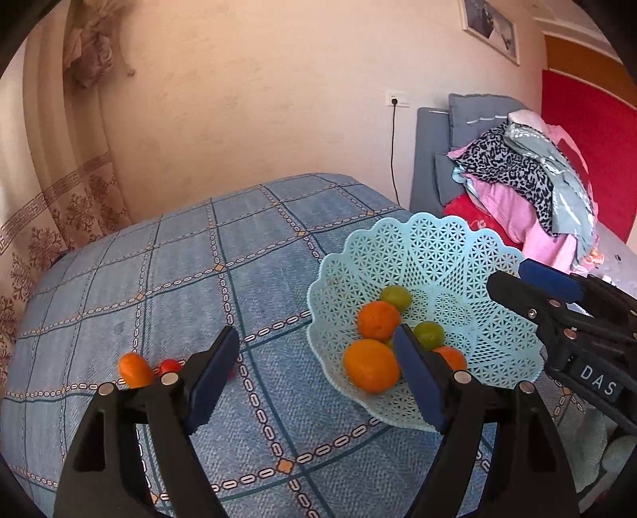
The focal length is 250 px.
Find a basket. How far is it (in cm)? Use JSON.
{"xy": [443, 261], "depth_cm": 23.3}
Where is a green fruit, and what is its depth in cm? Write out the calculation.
Location: (397, 295)
Edge pixels: (383, 288), (410, 304)
Size in pixels = sqrt((410 - 383)**2 + (304 - 288)**2) = 31 px
True size ~ 2.8 cm
Distance = focal length * true size / size in pixels = 250 * 2.8 / 31 = 22.6 cm
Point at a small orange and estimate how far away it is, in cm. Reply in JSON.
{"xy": [454, 358], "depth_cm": 14.4}
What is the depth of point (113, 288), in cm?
27.2
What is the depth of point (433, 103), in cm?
114.2
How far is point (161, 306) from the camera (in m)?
0.25
